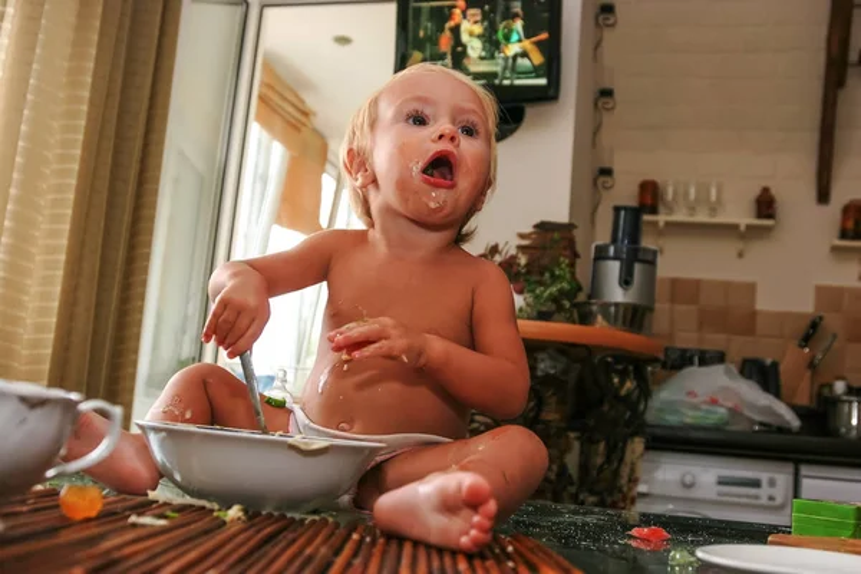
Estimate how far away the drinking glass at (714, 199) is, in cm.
330.1
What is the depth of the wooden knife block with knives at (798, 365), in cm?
317.2
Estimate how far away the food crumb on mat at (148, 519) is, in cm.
50.0
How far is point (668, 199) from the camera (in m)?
3.344
